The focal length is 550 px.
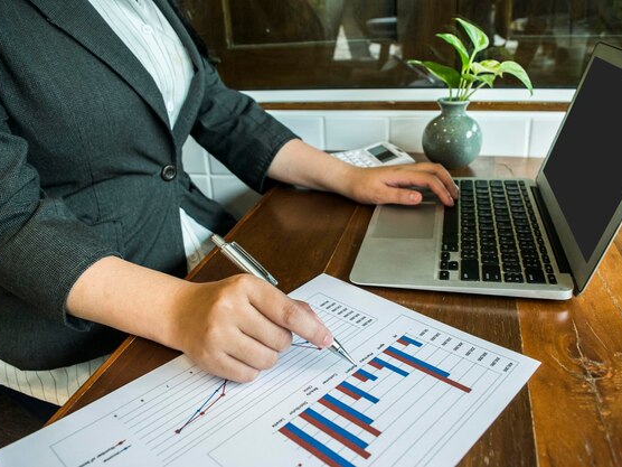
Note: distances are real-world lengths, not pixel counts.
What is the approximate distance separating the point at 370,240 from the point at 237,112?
408 millimetres

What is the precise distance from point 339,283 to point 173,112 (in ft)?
1.36

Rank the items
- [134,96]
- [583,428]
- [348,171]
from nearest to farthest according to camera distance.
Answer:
[583,428] → [134,96] → [348,171]

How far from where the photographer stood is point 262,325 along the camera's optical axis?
0.49 metres

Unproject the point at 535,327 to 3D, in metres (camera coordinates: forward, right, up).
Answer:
(0.55, 0.22, -0.09)

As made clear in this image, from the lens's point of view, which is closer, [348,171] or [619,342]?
[619,342]

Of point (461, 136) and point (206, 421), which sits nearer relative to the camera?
point (206, 421)

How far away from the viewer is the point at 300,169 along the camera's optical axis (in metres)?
0.92

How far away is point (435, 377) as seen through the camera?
0.48 m

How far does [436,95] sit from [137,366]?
0.91 meters

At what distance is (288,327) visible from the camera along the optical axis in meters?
0.49

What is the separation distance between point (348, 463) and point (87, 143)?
51 centimetres

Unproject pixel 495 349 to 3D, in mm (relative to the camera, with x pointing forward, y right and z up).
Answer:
(514, 173, -109)

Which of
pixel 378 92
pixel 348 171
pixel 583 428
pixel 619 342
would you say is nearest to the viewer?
pixel 583 428

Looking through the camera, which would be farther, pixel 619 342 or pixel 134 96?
pixel 134 96

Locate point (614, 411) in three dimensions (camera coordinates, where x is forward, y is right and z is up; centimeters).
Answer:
(44, 24, -14)

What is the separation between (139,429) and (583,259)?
1.51 feet

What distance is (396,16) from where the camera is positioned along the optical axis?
3.90 feet

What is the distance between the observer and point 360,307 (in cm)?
59

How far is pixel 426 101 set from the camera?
3.90 feet

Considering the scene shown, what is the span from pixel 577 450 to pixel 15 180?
579mm

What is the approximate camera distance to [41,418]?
0.75 meters

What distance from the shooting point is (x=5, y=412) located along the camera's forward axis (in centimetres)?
78
